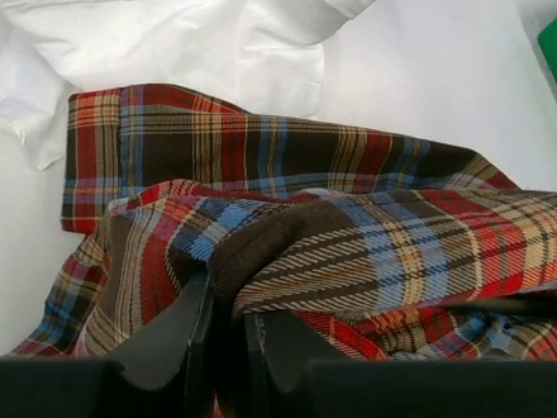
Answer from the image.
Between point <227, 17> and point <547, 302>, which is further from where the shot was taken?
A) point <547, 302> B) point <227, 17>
B
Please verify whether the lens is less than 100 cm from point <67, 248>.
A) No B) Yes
B
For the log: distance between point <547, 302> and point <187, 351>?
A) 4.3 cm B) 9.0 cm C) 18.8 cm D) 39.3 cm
C
